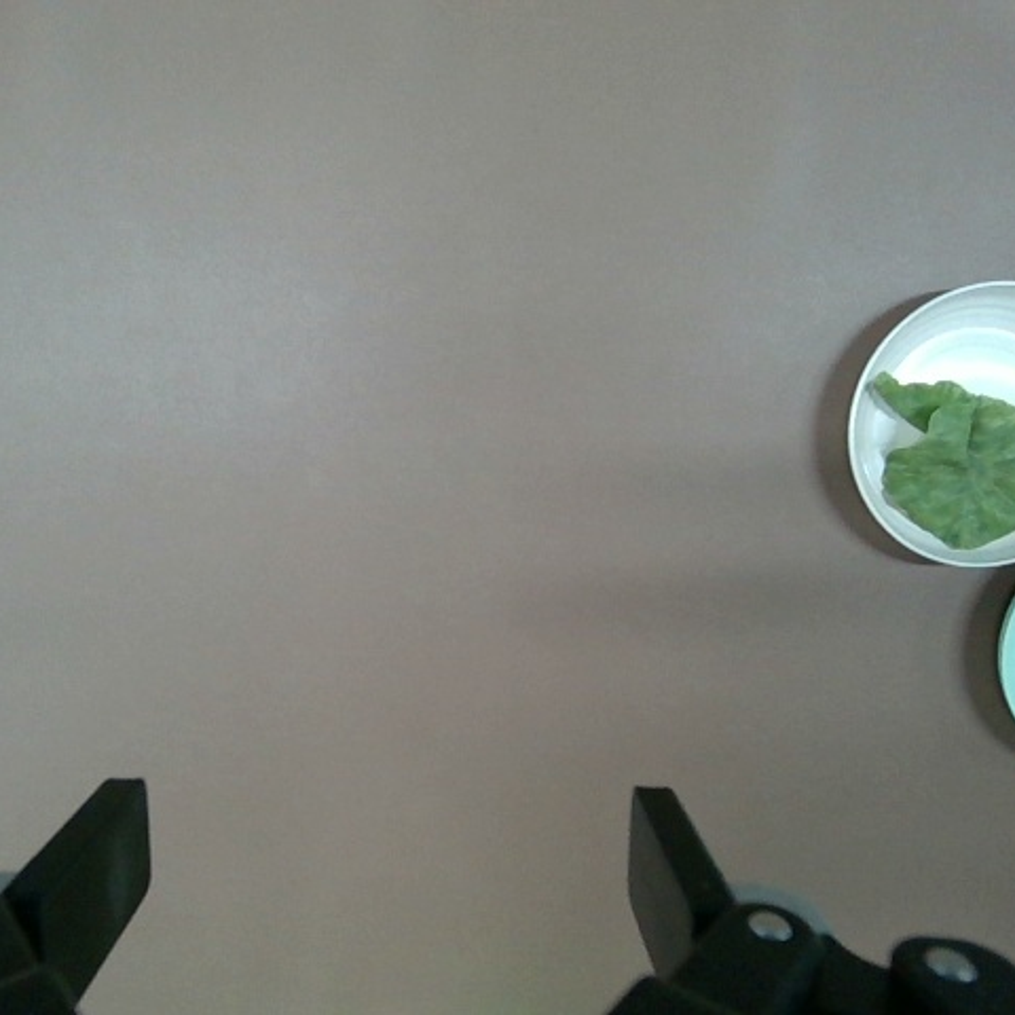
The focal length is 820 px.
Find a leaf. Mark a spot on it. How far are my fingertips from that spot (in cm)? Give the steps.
Where the fingertips would meet: at (390, 826), depth ≈ 16.4 cm
Leaf: at (969, 485), depth ≈ 58.4 cm
Forward = object depth - fingertip depth = 58.4 - 16.4 = 42.0 cm
Right of the fingertips ≈ 38.9 cm
Down from the fingertips ≈ -8.5 cm
Total distance = sqrt(forward^2 + right^2 + down^2) = sqrt(42.0^2 + 38.9^2 + (-8.5)^2) = 57.9 cm
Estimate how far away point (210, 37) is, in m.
0.563
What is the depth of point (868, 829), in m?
0.636
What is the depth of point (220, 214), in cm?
57.9
